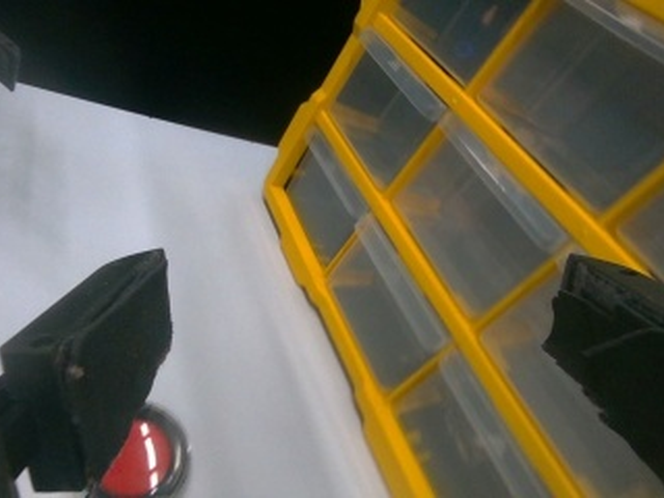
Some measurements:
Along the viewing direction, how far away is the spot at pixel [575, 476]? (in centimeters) 23.4cm
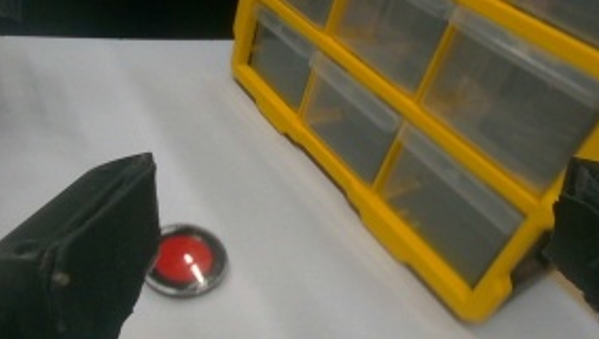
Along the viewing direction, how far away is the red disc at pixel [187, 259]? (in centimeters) 32.5cm
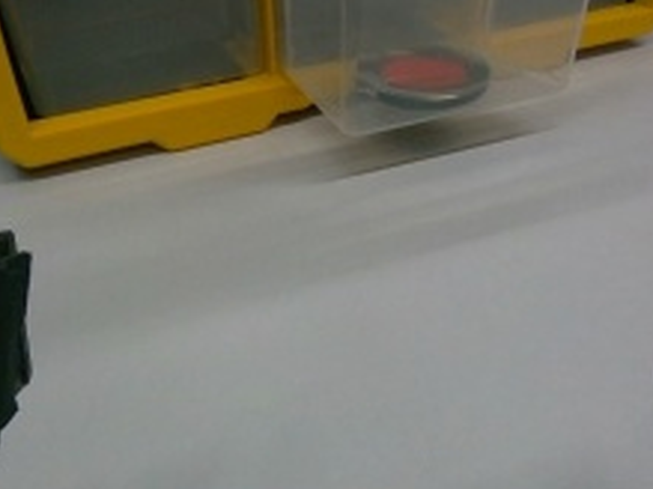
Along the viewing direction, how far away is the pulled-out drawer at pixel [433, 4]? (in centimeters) 25.0cm
